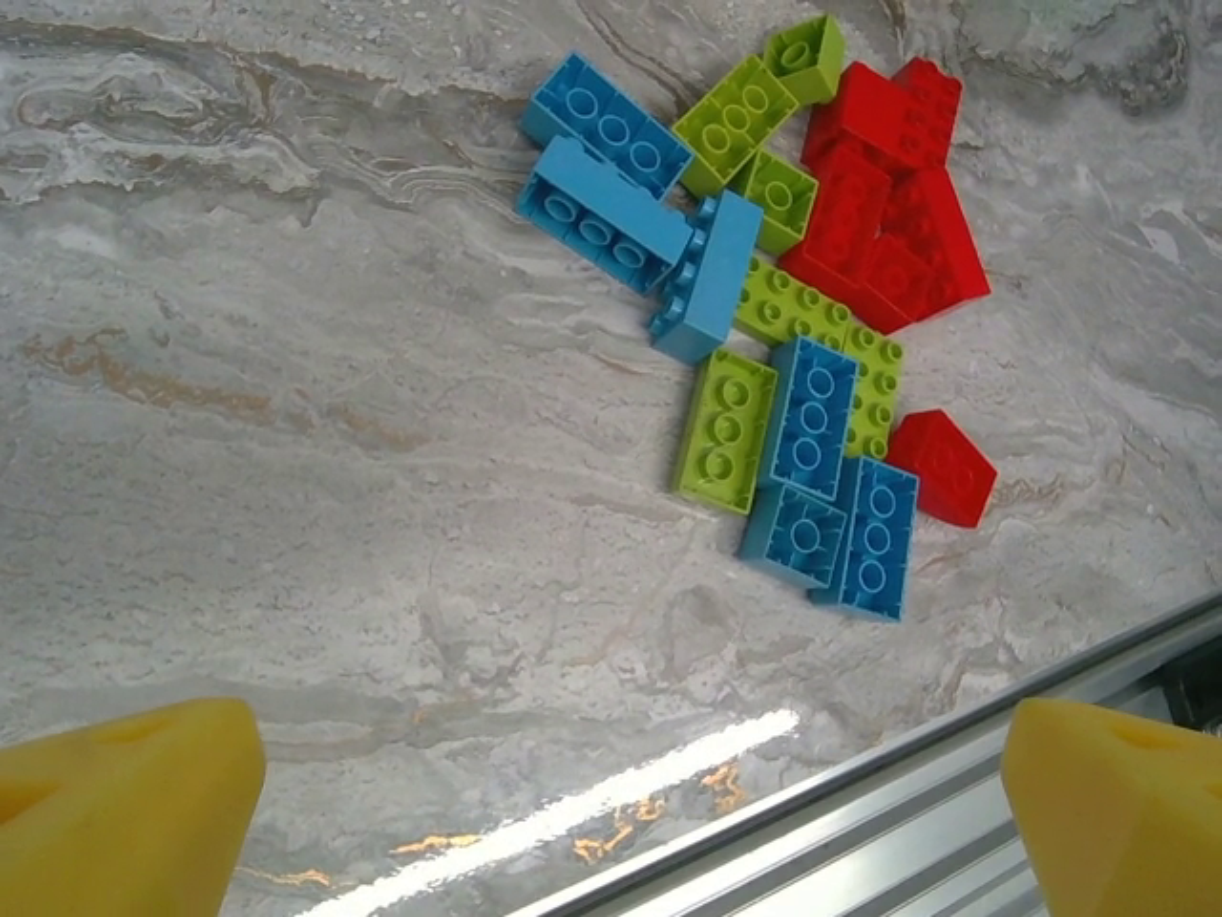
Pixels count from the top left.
the on-screen vertical direction for getting the blue brick located at x=579, y=104 to the lime brick located at x=736, y=386 is down
In this shot, the vertical image direction of the blue brick located at x=579, y=104 with respect to the blue lego located at x=690, y=329 is up.
